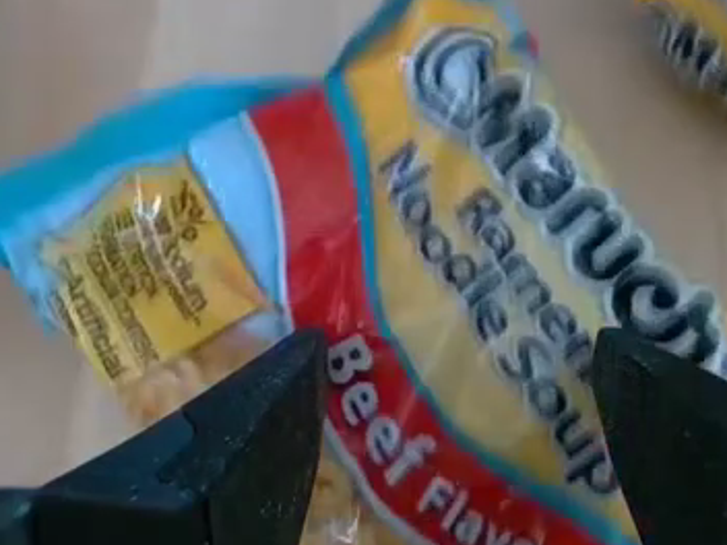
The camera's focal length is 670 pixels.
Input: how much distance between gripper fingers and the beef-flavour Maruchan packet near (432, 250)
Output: 0.7 inches.
